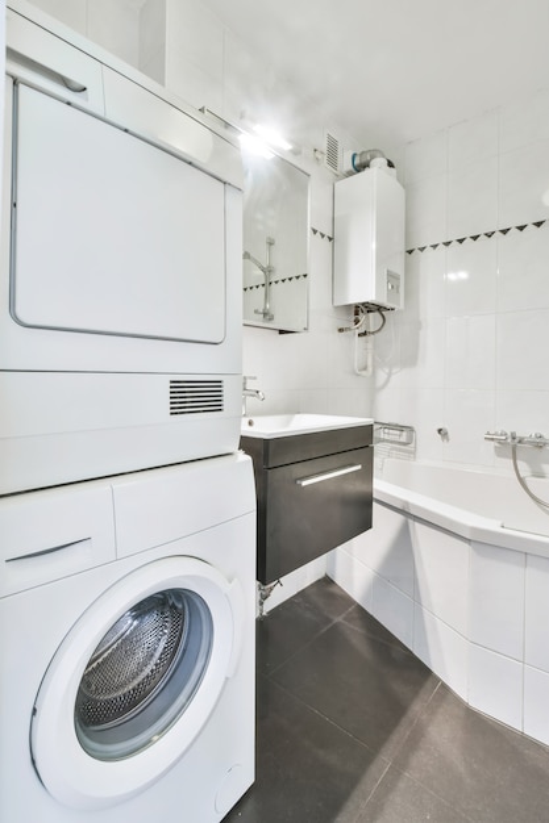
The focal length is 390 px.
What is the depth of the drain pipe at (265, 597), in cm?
176.7
